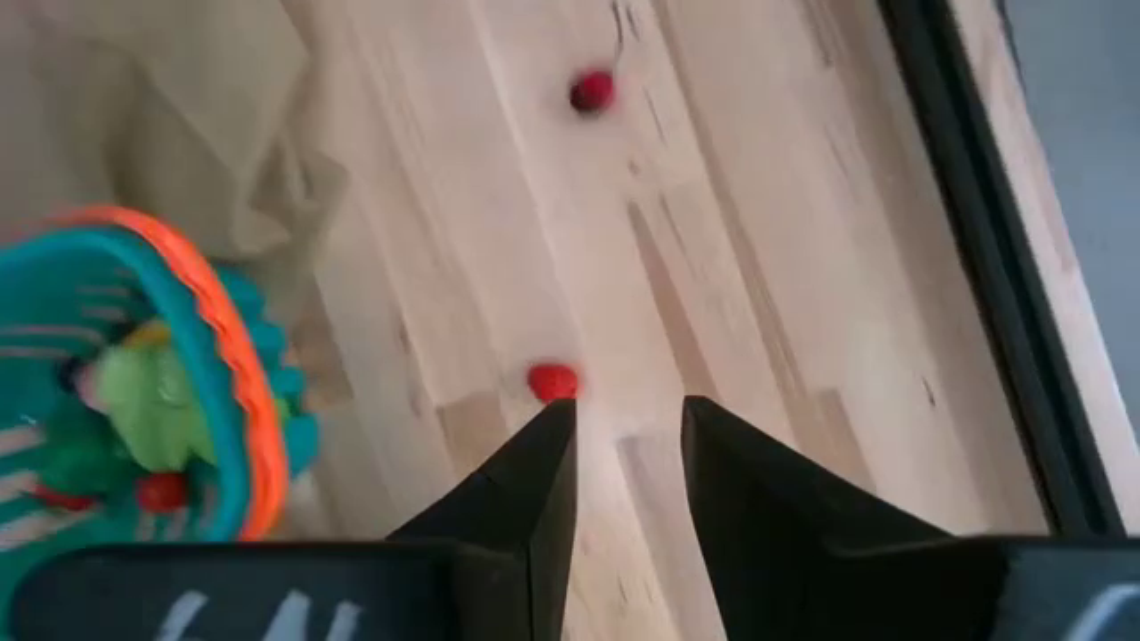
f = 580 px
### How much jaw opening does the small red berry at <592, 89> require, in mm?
About 22 millimeters, judging by the image.

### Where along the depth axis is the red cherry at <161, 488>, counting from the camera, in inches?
Looks like 12.6 inches.

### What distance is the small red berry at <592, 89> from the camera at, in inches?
Somewhere near 11.2 inches.

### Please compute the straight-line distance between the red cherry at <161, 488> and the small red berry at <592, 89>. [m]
Somewhere around 0.320 meters.

